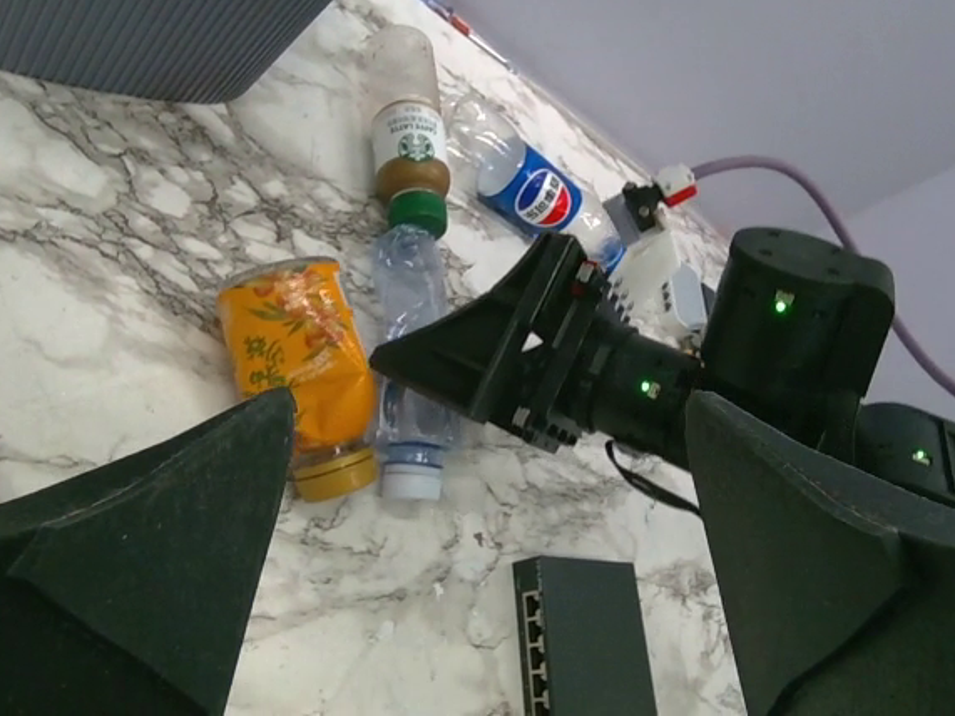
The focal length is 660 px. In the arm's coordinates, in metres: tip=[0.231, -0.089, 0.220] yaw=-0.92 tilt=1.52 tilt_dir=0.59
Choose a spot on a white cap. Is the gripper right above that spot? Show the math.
White cap: at (407, 482)
Spot straight below the gripper: (146, 577)
Error right in the image ≈ 0.107 m
Error up in the image ≈ 0.064 m
Image right, in the arm's axes = (cos(yaw), sin(yaw)) = (cos(-0.92), sin(-0.92)) = (0.606, -0.796)
Image up, in the arm's axes = (-sin(yaw), cos(yaw)) = (0.796, 0.606)
Move = error right × image right + error up × image up = 0.107 × (0.606, -0.796) + 0.064 × (0.796, 0.606) = (0.116, -0.046) m
Target = tip + move = (0.231, -0.089) + (0.116, -0.046) = (0.347, -0.135) m
Distance to move = √(0.116² + (-0.046)²) = 0.125 m
Lined up (within 0.02 m)? 0.125 ≥ 0.02, so no
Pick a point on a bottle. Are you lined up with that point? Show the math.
Bottle: at (534, 196)
Spot straight below the gripper: (146, 577)
Error right in the image ≈ 0.191 m
Error up in the image ≈ 0.330 m
Image right, in the arm's axes = (cos(yaw), sin(yaw)) = (cos(-0.92), sin(-0.92)) = (0.606, -0.796)
Image up, in the arm's axes = (-sin(yaw), cos(yaw)) = (0.796, 0.606)
Move = error right × image right + error up × image up = 0.191 × (0.606, -0.796) + 0.330 × (0.796, 0.606) = (0.378, 0.048) m
Target = tip + move = (0.231, -0.089) + (0.378, 0.048) = (0.609, -0.041) m
Distance to move = √(0.378² + 0.048²) = 0.381 m
Lined up (within 0.02 m)? 0.381 ≥ 0.02, so no
